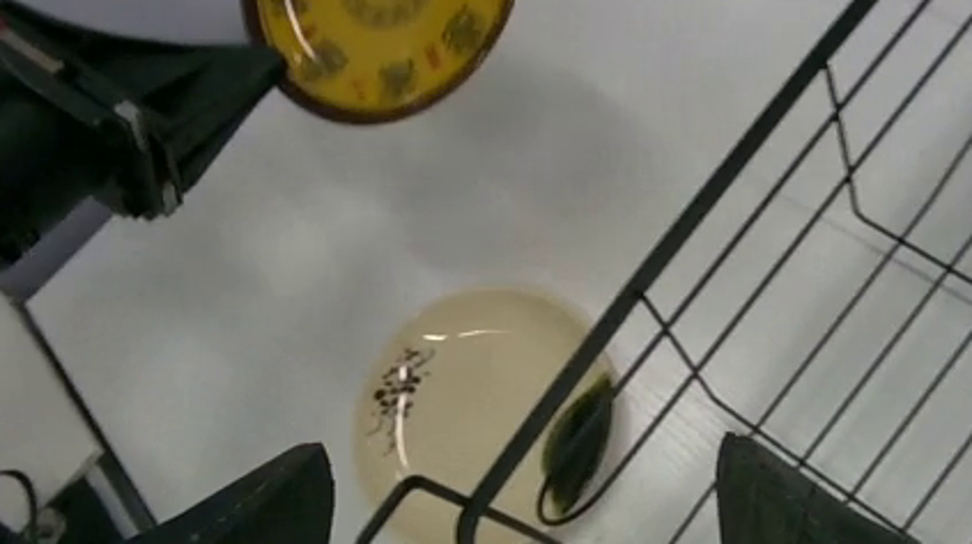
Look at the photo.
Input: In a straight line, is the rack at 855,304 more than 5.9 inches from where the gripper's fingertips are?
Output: Yep
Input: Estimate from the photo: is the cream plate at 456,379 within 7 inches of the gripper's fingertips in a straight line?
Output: Nope
